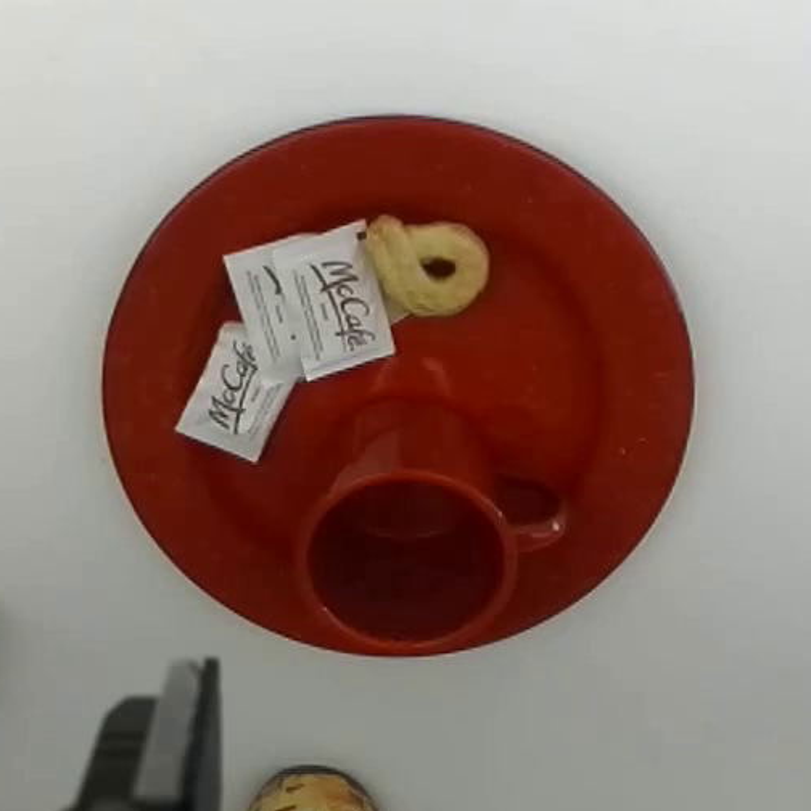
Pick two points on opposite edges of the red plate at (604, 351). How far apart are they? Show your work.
Actual span ≈ 24.6 cm
Opposite edges: (103, 396), (689, 369)
Span in the image = √((689 − 103)² + (396 − 369)²) = 587 px
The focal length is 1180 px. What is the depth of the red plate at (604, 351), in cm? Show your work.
Distance from the camera = focal length × actual span / span in the image = 1180 × 24.6 / 587 = 49.5 cm
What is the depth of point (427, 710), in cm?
61.0
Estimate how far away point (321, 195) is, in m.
0.46
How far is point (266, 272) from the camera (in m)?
0.48
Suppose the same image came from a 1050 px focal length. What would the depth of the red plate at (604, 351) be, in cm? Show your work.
Distance from the camera = focal length × actual span / span in the image = 1050 × 24.6 / 587 = 44.0 cm
